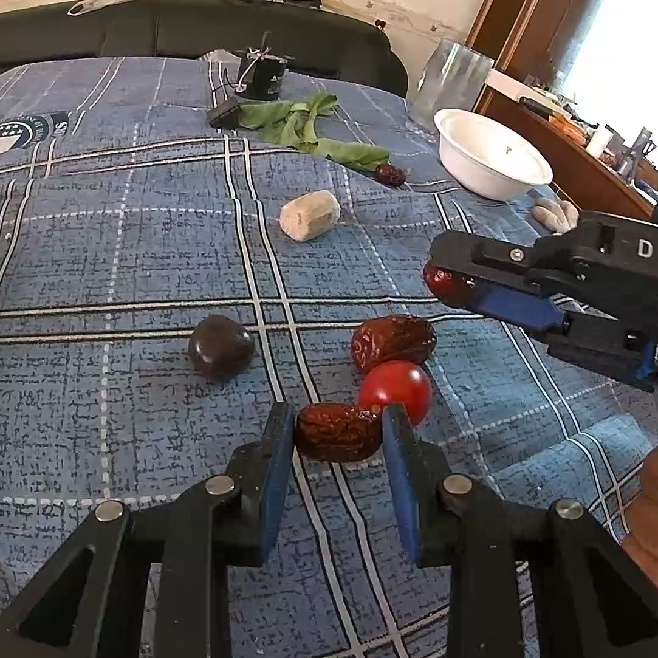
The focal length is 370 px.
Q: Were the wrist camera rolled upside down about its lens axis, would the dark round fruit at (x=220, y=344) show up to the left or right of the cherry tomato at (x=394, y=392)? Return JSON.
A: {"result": "right"}
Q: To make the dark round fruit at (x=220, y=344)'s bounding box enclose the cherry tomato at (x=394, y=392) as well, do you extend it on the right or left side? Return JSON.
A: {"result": "right"}
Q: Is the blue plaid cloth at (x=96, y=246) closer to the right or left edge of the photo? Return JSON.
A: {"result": "left"}
